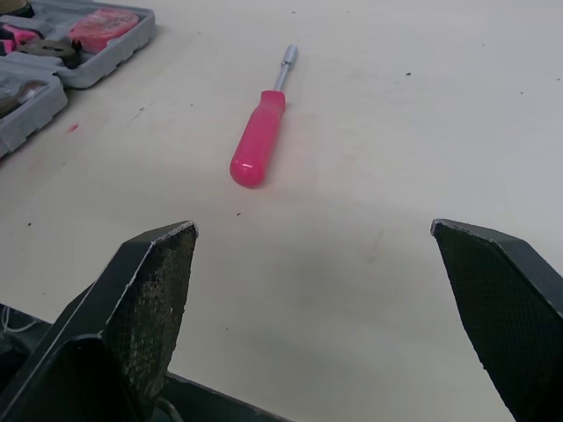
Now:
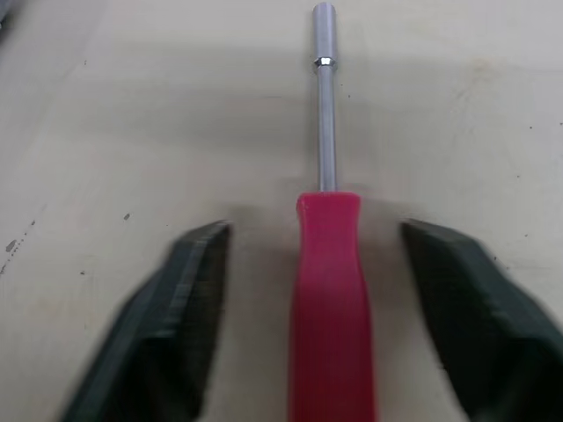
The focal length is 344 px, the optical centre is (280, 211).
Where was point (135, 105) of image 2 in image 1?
[201, 66]
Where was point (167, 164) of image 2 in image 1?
[210, 85]
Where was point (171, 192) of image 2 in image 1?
[210, 92]
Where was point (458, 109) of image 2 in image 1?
[335, 78]
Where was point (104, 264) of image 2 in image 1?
[178, 110]
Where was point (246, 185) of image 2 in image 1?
[241, 93]
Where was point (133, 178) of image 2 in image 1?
[195, 87]
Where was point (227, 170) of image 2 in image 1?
[234, 88]
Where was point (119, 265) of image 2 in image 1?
[184, 110]
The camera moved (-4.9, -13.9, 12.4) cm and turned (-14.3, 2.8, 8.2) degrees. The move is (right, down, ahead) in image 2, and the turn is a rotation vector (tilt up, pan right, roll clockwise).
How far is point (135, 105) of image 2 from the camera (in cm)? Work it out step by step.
In image 1: (201, 66)
Lens distortion: small
Without the rotation = (201, 66) rotated by (14.3, -2.8, -8.2) degrees = (139, -35)
Parallax in y = -35 - 105 = -140 px
Pixels from centre = -35 - 211 = -246 px
Depth = (focal length * move down - pixels from centre * move ahead) / parallax = (344 * (-13.9) - (-246) * 12.4) / (-140) = (-4781.6 - (-3050.4)) / (-140) = -1731.2 / (-140) = 12.4 cm
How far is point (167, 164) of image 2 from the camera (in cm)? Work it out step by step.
In image 1: (210, 85)
Lens distortion: small
Without the rotation = (210, 85) rotated by (14.3, -2.8, -8.2) degrees = (155, -12)
Parallax in y = -12 - 164 = -176 px
Pixels from centre = -12 - 211 = -223 px
Depth = (focal length * move down - pixels from centre * move ahead) / parallax = (344 * (-13.9) - (-223) * 12.4) / (-176) = (-4781.6 - (-2765.2)) / (-176) = -2016.4 / (-176) = 11.5 cm
